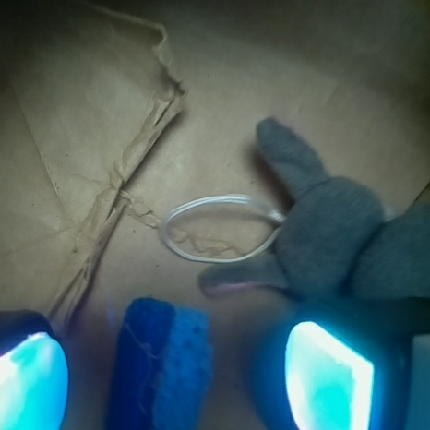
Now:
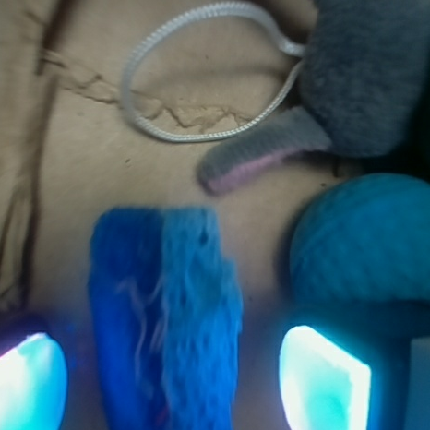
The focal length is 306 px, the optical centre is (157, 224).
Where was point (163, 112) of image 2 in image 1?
[187, 240]
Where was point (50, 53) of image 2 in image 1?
[124, 193]
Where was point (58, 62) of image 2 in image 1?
[128, 198]
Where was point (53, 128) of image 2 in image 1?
[116, 236]
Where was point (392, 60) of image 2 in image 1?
[328, 249]
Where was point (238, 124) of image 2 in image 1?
[236, 255]
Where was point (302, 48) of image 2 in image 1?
[283, 218]
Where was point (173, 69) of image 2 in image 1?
[198, 214]
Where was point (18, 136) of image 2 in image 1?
[94, 238]
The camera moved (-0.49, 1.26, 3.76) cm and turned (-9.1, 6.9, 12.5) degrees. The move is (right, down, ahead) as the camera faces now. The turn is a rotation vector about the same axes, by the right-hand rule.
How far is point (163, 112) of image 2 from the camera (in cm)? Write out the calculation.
Same point in image 1: (187, 240)
Lens distortion: small
Corrected for the turn = (187, 240) rotated by (9.1, -6.9, -12.5) degrees = (148, 189)
Parallax in y = 189 - 112 = 77 px
Pixels from centre = 189 - 224 = -35 px
Depth = (focal length * move down - pixels from centre * move ahead) / parallax = (306 * 1.26 - (-35) * 3.76) / 77 = (385.56 - (-131.6)) / 77 = 517.16 / 77 = 6.7 cm
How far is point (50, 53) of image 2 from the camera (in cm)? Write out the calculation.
Same point in image 1: (124, 193)
Lens distortion: too large to triangulate
Estimated depth ~ 6.1 cm
